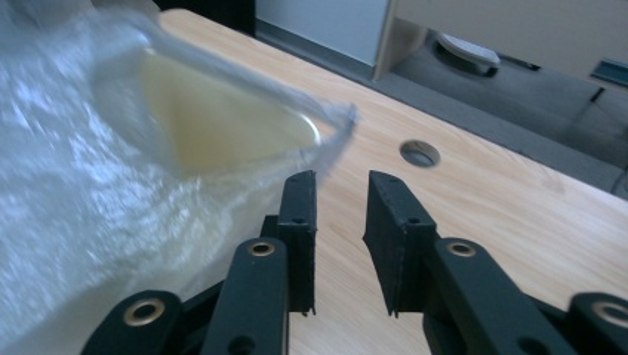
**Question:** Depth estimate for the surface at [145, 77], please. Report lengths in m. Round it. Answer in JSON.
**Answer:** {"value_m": 0.17}

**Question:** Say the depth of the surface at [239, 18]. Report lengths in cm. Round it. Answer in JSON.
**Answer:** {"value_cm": 156}

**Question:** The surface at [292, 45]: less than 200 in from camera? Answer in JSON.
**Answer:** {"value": true}

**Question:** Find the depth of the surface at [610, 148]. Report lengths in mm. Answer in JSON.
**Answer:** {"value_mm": 1397}

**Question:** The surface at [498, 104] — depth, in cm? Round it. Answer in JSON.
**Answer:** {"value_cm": 157}

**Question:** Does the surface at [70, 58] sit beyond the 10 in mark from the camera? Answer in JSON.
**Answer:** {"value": false}

